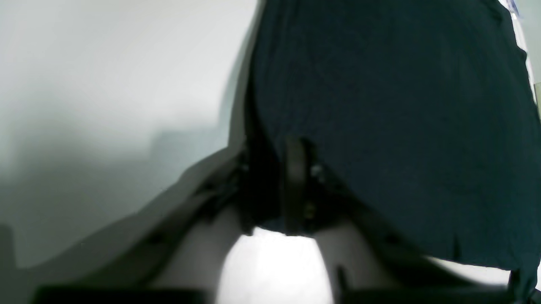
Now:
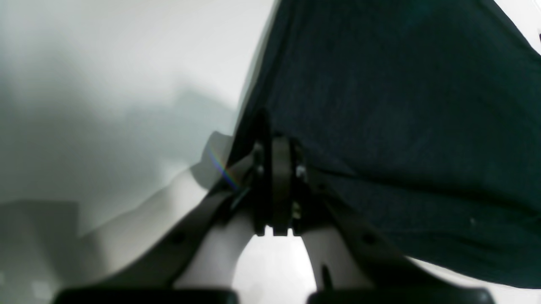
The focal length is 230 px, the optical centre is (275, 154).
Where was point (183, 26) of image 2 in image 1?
out of view
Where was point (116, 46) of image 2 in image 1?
out of view
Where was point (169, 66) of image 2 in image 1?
out of view
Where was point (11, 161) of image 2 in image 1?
out of view
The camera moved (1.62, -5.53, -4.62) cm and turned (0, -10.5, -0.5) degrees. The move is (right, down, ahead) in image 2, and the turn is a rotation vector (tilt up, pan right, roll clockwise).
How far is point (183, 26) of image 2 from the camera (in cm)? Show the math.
Same point in image 1: out of view, so can't triangulate
Depth by eye ≈ 15.5 cm
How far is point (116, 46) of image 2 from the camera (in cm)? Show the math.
Same point in image 1: out of view, so can't triangulate
Depth by eye ≈ 14.2 cm
